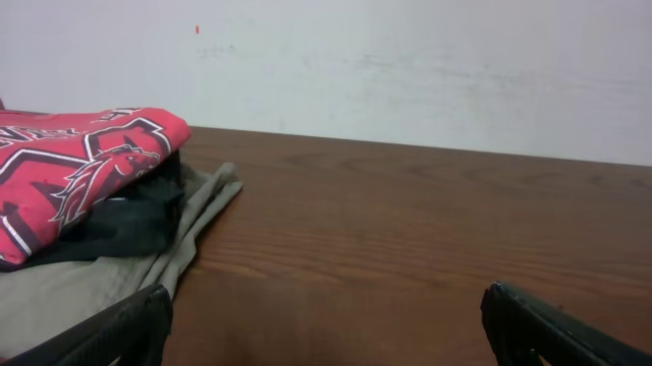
red shirt position in the image:
70,167
